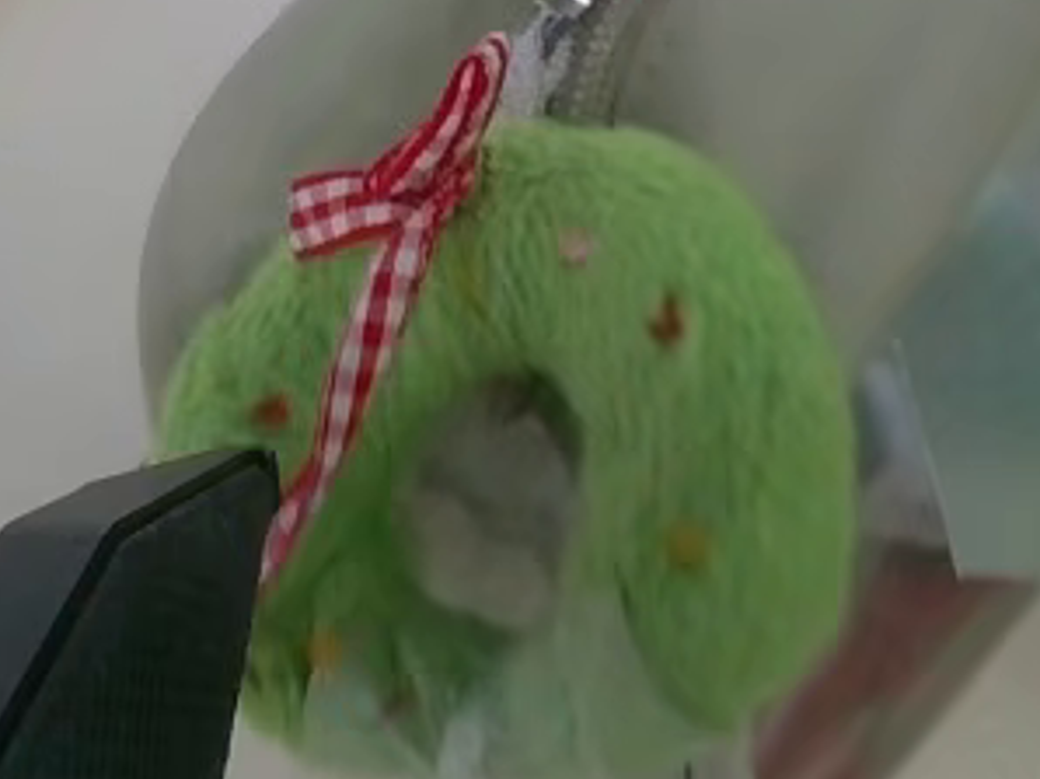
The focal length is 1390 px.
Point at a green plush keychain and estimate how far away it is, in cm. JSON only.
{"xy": [556, 316], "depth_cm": 12.0}
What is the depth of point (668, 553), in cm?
12.1
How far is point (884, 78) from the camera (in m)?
0.136
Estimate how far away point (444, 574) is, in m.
0.129
